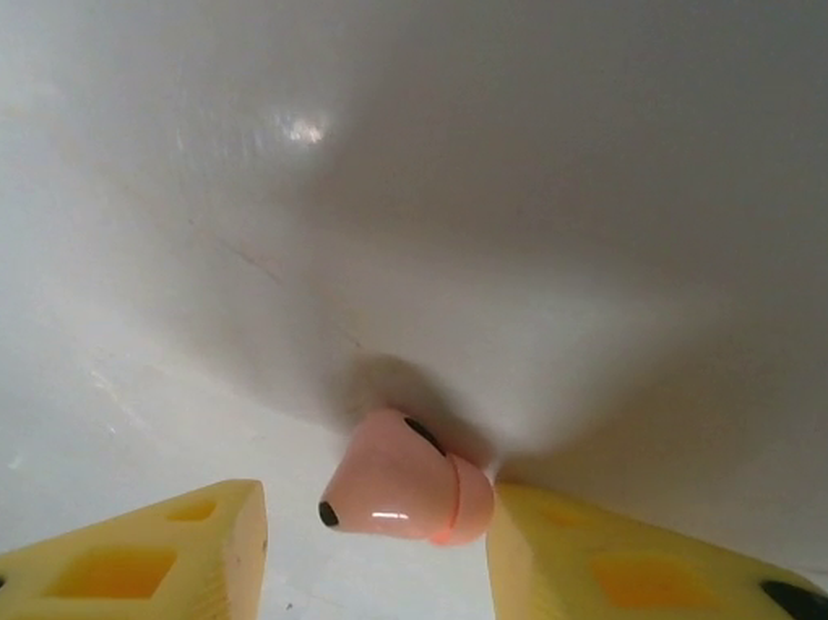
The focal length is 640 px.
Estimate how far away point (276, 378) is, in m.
0.09
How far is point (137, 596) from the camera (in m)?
0.07
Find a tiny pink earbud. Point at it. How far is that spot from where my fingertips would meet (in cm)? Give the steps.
Where the fingertips would meet: pixel (377, 511), depth ≈ 9.4 cm
Tiny pink earbud: pixel (395, 486), depth ≈ 8.1 cm
Forward = object depth - fingertip depth = 8.1 - 9.4 = -1.3 cm
Right of the fingertips ≈ 0.2 cm
Down from the fingertips ≈ -0.8 cm
Distance = √(forward² + right² + down²) = √((-1.3)² + 0.2² + (-0.8)²) = 1.5 cm
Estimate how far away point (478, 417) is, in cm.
8.1
